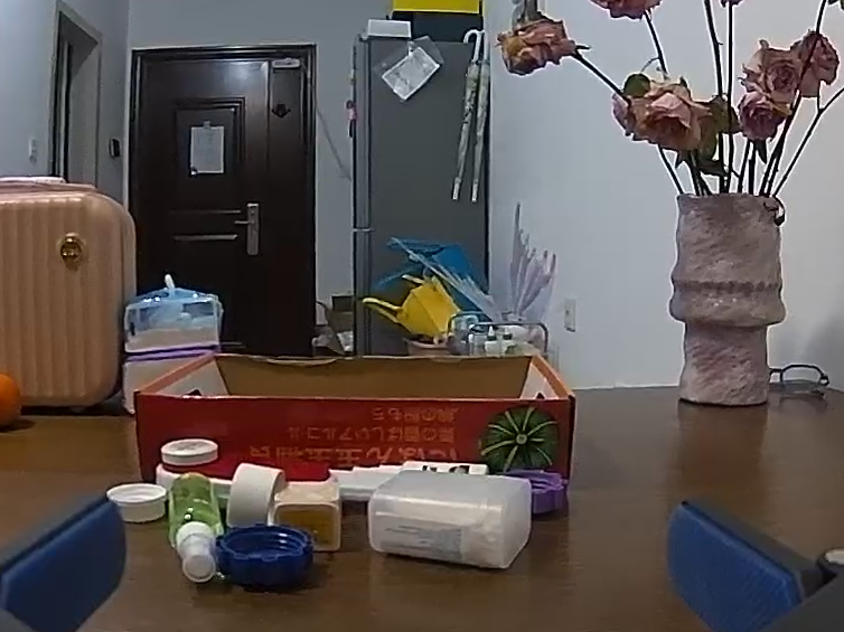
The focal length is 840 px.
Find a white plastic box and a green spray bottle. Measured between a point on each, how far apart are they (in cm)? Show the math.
White plastic box: pixel (449, 518), depth ≈ 46.0 cm
Green spray bottle: pixel (193, 513), depth ≈ 47.5 cm
Gap in the image plane ≈ 15.1 cm
Depth gap = 47.5 - 46.0 = 1.5 cm
Total distance = √(gap in the image plane² + depth gap²) = √(15.1² + 1.5²) = 15.2 cm
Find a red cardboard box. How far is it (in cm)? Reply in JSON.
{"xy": [356, 420], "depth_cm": 60.8}
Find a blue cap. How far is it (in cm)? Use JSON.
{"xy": [263, 555], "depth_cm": 43.3}
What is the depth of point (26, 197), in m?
0.83
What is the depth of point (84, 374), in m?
0.84
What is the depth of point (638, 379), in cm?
177.3
